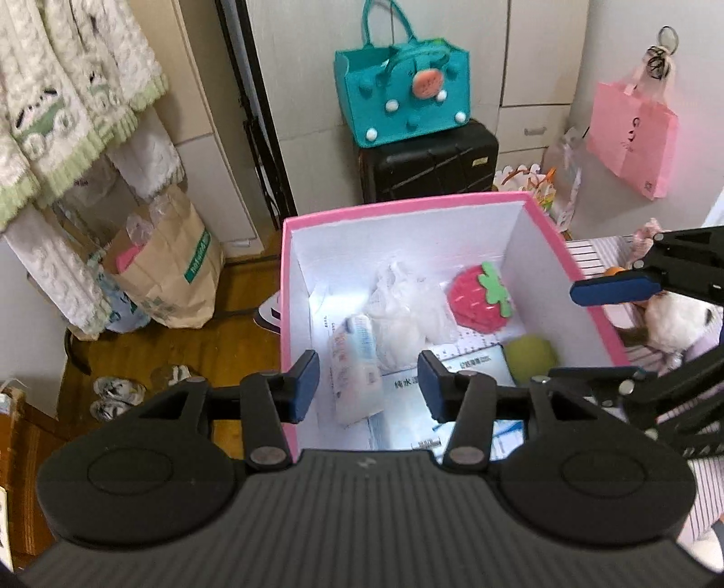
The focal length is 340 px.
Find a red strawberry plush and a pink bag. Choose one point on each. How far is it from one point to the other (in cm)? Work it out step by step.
Red strawberry plush: pixel (479, 301), depth ≈ 27.8 cm
Pink bag: pixel (631, 135), depth ≈ 67.0 cm
Difference across the image ≈ 78.6 cm
Depth difference = 67.0 − 27.8 = 39.2 cm
Total distance = √(difference across the image² + depth difference²) = √(78.6² + 39.2²) = 87.8 cm
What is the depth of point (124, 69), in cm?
49.7
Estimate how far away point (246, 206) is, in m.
1.101
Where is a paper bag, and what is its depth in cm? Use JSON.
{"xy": [172, 267], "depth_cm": 78.0}
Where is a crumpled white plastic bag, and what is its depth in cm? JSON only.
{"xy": [407, 312], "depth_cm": 27.1}
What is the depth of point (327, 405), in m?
0.259
